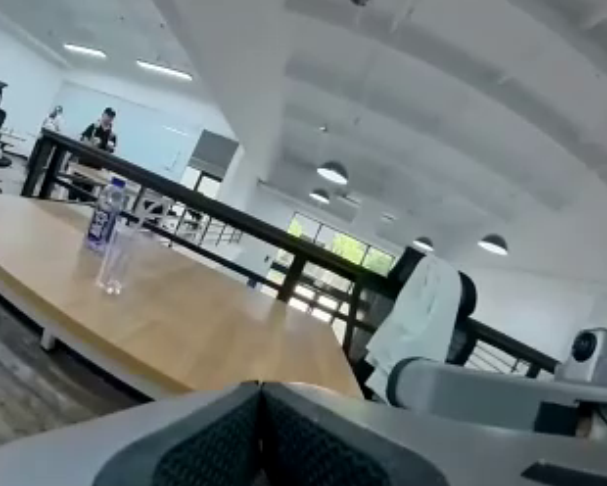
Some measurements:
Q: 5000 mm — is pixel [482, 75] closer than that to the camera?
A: Yep.
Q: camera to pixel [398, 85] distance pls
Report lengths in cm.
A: 404.6 cm.
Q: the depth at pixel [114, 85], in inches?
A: 199.4 in.
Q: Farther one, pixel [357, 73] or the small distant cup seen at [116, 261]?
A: Pixel [357, 73].
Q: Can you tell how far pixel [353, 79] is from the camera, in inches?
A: 169.5 in.
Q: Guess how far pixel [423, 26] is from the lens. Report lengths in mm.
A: 2921 mm.
